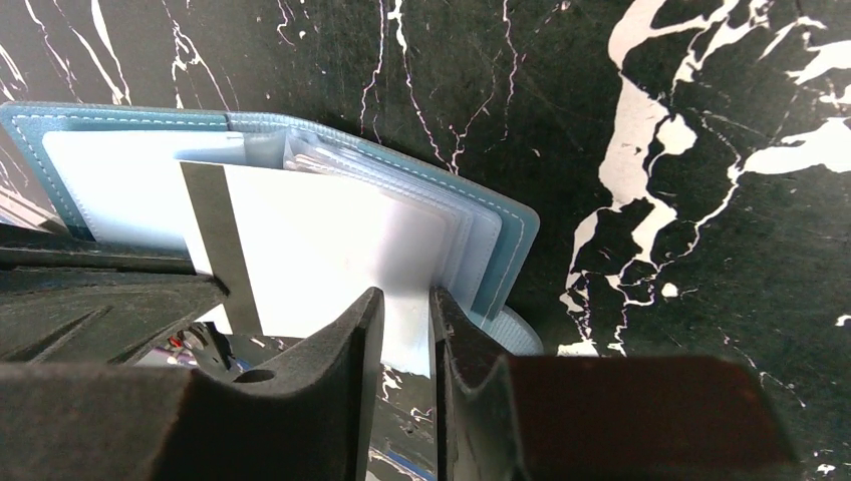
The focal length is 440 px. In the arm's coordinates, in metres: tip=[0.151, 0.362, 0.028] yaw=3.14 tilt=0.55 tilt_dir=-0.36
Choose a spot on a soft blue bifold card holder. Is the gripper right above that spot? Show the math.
Soft blue bifold card holder: pixel (367, 162)
Going straight down, the gripper lands at: (410, 288)
Offset right in the picture ≈ -0.016 m
Offset up in the picture ≈ 0.043 m
Picture right, in the arm's axes = (cos(yaw), sin(yaw)) = (cos(3.14), sin(3.14)) = (-1.000, 0.002)
Picture up, in the arm's axes = (-sin(yaw), cos(yaw)) = (-0.002, -1.000)
Move = offset right × picture right + offset up × picture up = -0.016 × (-1.000, 0.002) + 0.043 × (-0.002, -1.000) = (0.016, -0.043) m
Goal = tip + move = (0.151, 0.362) + (0.016, -0.043) = (0.167, 0.319) m
Distance to move = √(0.016² + (-0.043)²) = 0.046 m
Lined up (within 0.02 m)? 0.046 ≥ 0.02, so no
